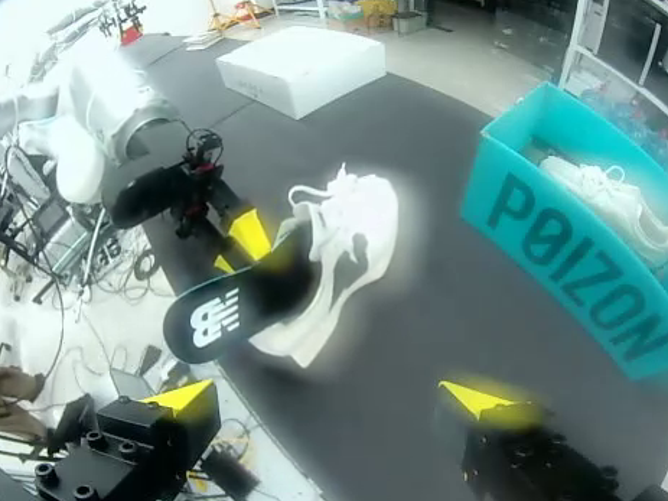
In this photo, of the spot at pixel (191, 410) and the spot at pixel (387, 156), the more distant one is the spot at pixel (387, 156).
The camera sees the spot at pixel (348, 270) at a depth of 36.0cm.
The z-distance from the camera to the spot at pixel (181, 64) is 107.2cm.
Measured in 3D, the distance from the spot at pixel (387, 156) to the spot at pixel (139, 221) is 41.7cm.
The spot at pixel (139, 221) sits 24.9cm from the camera.
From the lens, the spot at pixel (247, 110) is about 68.6cm away.
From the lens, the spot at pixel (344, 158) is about 53.7cm away.
